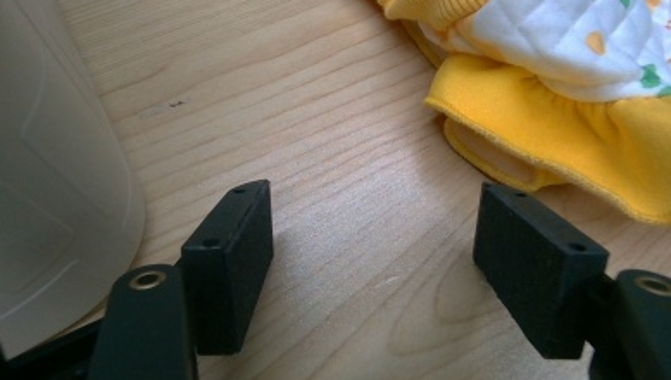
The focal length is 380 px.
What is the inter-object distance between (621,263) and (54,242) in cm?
14.4

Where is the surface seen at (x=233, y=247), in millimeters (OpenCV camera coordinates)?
(-18, 10, 67)

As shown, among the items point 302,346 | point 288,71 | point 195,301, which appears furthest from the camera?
point 288,71

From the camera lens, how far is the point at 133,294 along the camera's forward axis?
0.192 ft

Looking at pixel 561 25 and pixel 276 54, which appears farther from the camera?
pixel 276 54

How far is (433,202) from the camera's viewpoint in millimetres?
115

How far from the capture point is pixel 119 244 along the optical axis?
0.10m

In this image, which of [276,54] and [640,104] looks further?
[276,54]

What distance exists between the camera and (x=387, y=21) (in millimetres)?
158

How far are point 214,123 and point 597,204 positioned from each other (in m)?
0.13

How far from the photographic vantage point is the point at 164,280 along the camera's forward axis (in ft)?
0.20

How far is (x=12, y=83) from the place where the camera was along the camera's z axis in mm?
60

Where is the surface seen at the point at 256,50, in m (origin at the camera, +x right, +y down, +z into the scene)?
(-0.032, -0.056, 0.149)

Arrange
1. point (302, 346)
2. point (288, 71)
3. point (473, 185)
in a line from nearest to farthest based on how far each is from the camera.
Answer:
1. point (302, 346)
2. point (473, 185)
3. point (288, 71)

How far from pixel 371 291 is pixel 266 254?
3.0 cm

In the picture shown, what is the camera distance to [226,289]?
66 mm

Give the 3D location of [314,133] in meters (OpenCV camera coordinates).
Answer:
(-0.007, -0.019, 0.129)

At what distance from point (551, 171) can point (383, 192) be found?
0.160 feet

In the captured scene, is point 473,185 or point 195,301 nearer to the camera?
point 195,301

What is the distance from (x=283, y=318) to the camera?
0.324 ft

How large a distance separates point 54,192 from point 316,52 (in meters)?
0.10

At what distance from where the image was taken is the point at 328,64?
0.14 metres

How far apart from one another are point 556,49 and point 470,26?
0.077ft
